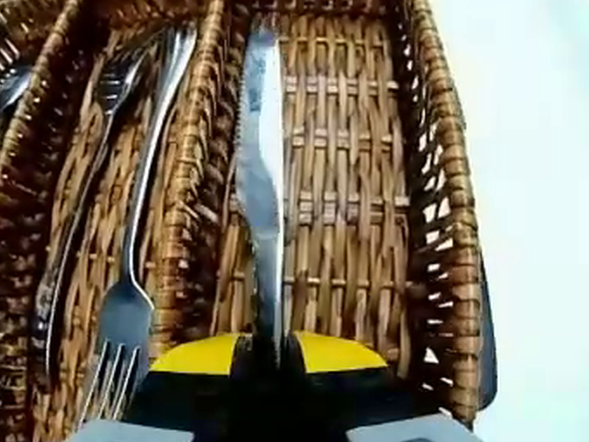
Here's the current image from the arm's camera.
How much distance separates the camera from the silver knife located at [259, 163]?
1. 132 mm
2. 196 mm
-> 1
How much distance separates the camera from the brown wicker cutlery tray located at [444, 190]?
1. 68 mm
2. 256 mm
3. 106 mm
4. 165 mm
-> 3
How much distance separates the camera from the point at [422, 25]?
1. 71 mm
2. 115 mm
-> 2
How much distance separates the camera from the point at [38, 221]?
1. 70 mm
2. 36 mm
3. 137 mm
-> 3
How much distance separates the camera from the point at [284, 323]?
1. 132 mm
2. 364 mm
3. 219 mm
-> 1
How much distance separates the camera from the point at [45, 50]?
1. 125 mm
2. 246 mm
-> 1
